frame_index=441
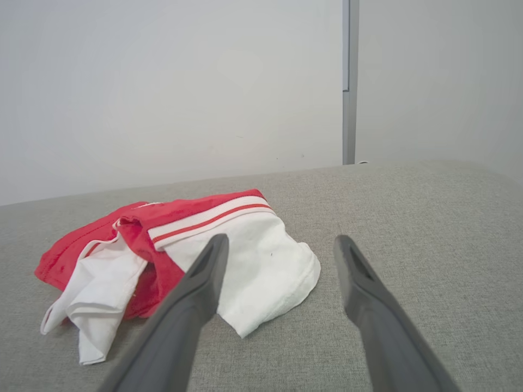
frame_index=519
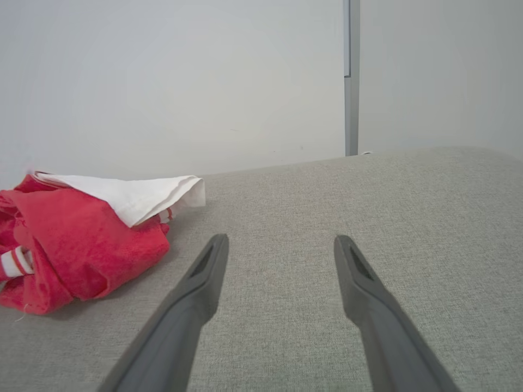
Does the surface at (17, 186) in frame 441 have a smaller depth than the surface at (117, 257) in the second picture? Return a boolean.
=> false
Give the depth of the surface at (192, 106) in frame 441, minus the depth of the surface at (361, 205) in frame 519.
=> 34.2 cm
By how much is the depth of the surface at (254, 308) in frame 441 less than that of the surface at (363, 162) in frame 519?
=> 19.3 cm
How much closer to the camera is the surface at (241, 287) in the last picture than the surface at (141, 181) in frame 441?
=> 50.6 cm
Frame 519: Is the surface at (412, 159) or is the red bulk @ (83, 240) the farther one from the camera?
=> the surface at (412, 159)
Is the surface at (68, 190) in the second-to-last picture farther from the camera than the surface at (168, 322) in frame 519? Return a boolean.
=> true
